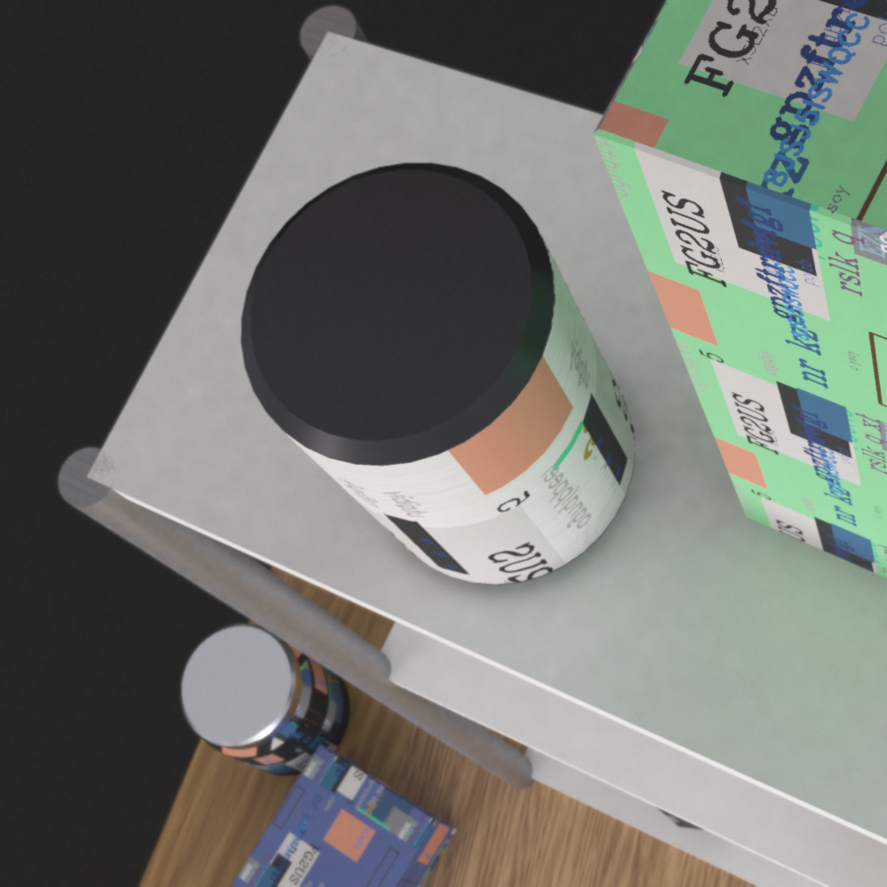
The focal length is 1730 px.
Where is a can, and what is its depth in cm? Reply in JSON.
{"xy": [441, 371], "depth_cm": 37.7}
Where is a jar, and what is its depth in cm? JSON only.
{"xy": [262, 699], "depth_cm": 98.6}
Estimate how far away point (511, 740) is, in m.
1.036
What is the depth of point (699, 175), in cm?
26.8
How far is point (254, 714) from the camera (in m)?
0.985
